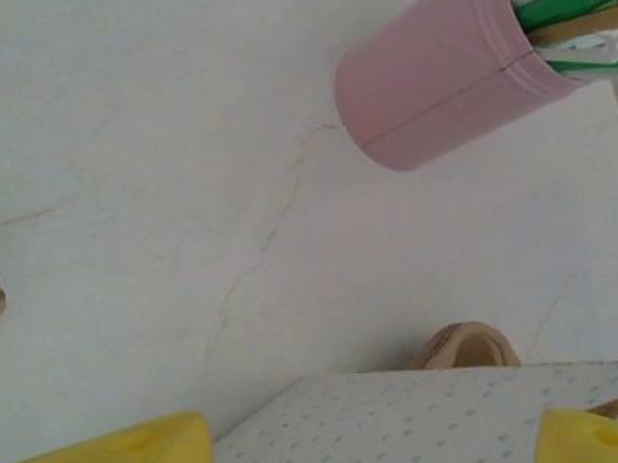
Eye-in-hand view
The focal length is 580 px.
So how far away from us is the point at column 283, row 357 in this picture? roughly 35.2 cm
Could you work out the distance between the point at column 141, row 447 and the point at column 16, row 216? roughly 24.6 cm
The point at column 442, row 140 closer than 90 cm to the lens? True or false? true
